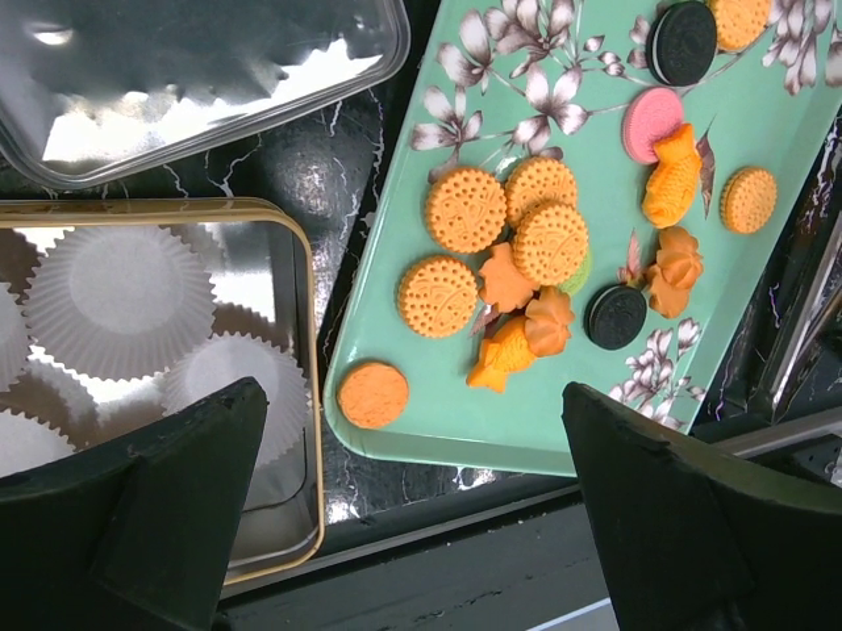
**With pixel rows counted downward from the top edge, which has the smaller row number, the pink cookie at (653,118) or the black cookie at (615,321)?
[a] the pink cookie [b] the black cookie**
a

**Would the horizontal pixel coordinate of the centre be smaller than that of the tray at (761,115)?
[a] no [b] yes**
b

**If the tray at (761,115) gets towed away from the middle of the image, which side goes first, left or right?
[a] left [b] right**
b

